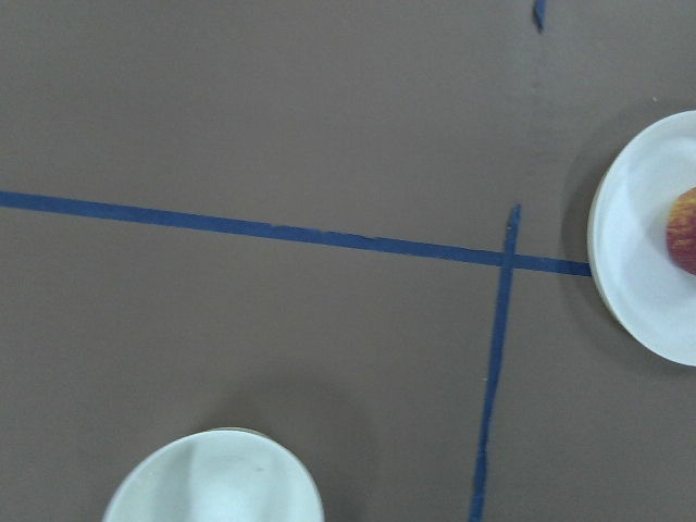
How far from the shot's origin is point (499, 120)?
375 millimetres

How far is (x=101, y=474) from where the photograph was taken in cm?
32.3

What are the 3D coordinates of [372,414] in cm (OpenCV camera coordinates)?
(1.7, 10.4, 35.0)

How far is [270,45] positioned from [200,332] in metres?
0.204

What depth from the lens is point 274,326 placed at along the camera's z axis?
344 mm

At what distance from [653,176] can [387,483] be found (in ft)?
0.982

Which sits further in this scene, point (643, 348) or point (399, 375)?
point (643, 348)

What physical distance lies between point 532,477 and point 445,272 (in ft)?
0.528

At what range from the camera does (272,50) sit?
0.355 m

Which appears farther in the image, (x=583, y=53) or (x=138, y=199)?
(x=583, y=53)

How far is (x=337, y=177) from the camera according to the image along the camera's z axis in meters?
0.356

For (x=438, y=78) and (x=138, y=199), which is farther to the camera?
(x=438, y=78)

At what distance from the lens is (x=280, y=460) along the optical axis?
32.9cm

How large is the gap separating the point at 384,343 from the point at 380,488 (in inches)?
3.92

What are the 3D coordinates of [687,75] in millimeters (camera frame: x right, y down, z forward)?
(270, -150, 400)

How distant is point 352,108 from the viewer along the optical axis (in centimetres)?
36.1

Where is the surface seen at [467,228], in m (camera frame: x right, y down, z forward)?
(0.086, -0.025, 0.367)

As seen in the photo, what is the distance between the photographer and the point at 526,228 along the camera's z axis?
14.68 inches

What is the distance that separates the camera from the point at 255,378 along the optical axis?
1.116 feet

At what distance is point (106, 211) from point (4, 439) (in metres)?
0.157

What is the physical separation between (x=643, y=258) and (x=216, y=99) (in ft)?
1.086
